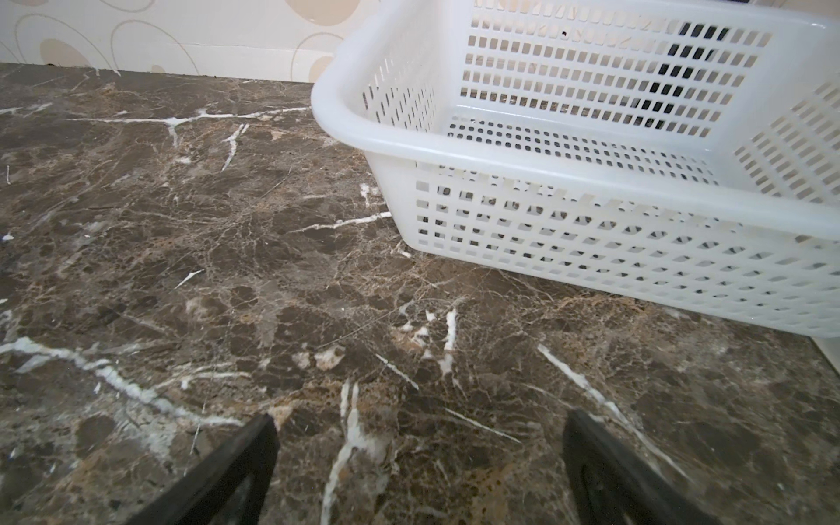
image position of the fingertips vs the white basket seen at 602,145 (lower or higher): lower
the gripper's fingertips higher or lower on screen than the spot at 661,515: higher
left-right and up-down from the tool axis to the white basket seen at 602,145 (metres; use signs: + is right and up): 0.186, 0.052
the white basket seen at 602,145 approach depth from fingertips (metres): 0.259
